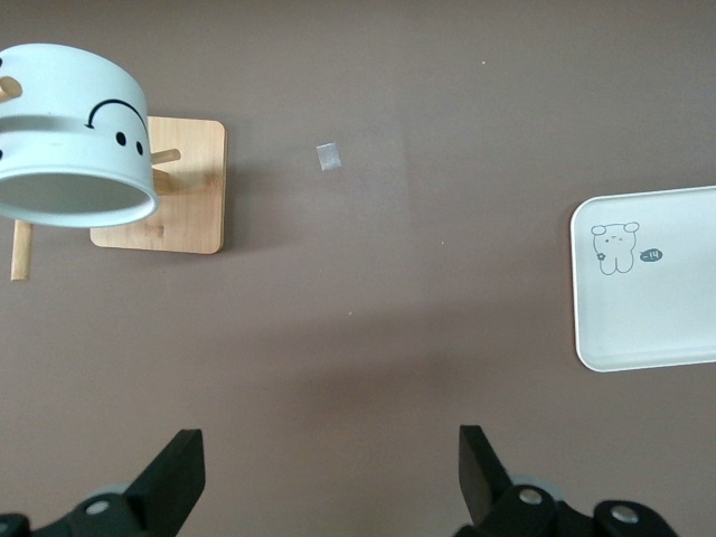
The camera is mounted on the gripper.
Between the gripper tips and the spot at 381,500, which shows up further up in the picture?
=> the gripper tips
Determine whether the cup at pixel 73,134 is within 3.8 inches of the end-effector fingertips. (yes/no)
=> no
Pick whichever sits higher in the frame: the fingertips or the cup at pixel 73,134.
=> the cup at pixel 73,134
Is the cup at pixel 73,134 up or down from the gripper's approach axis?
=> up
